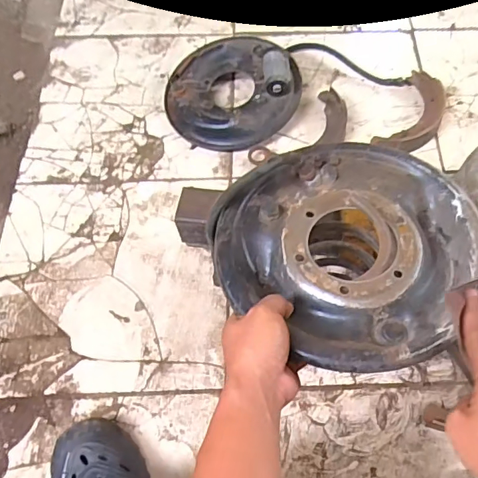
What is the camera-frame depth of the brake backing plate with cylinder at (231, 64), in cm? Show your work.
Edge pixels: (164, 94), (301, 94)
Physical size across the view ~ 26.8 cm
Apparent size = 301 - 164 = 137 px
Focal length ~ 470 px
Depth = focal length * physical size / apparent size = 470 * 26.8 / 137 = 91.9 cm
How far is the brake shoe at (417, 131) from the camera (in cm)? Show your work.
Edge pixels: (438, 79), (396, 149)
Physical size across the view ~ 16.0 cm
Apparent size = sqrt((438 - 396)**2 + (149 - 79)**2) = 82 px
Depth = focal length * physical size / apparent size = 470 * 16.0 / 82 = 91.7 cm
